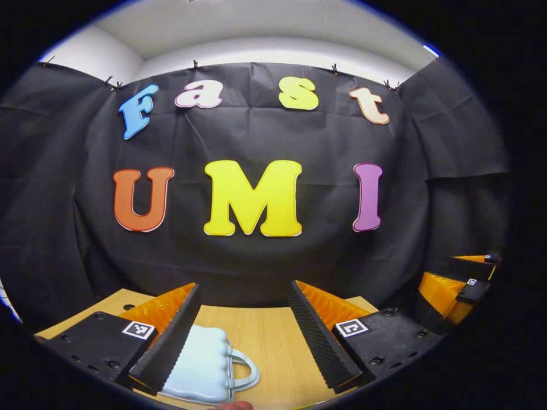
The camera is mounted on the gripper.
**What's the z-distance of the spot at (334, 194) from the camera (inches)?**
roughly 25.4 in

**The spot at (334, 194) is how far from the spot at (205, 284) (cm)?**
roughly 61.7 cm

